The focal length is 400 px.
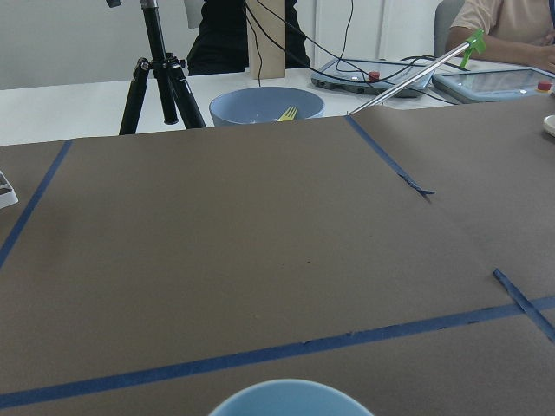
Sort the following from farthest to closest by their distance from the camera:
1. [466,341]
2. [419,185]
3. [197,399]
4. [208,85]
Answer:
[208,85], [419,185], [466,341], [197,399]

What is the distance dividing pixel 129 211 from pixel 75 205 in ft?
0.200

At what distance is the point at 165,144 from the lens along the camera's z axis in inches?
21.24

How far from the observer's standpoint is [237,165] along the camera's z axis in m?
0.485

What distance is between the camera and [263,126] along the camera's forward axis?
58.7 cm

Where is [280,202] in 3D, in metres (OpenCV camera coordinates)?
(0.003, -0.008, 0.418)

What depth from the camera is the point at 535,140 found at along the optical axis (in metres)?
0.533

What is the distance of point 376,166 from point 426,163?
61 millimetres

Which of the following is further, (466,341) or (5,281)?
(5,281)

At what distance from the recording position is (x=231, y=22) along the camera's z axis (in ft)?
4.520

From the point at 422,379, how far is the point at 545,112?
0.554 m

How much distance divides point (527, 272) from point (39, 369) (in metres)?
0.364

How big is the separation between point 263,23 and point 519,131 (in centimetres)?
73.4

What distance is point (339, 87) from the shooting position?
3.475ft

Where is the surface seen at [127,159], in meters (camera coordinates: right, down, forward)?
(-0.187, -0.063, 0.502)

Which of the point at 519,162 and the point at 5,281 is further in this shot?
the point at 519,162

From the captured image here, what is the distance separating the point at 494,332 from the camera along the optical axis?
0.275 meters

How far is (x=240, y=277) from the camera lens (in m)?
0.325

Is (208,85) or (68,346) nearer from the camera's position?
(68,346)

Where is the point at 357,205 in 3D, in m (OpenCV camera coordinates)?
(0.081, -0.005, 0.409)

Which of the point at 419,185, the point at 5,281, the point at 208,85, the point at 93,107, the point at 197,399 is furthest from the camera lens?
the point at 208,85

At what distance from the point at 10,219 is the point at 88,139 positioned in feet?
0.628

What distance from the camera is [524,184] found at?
44.0cm
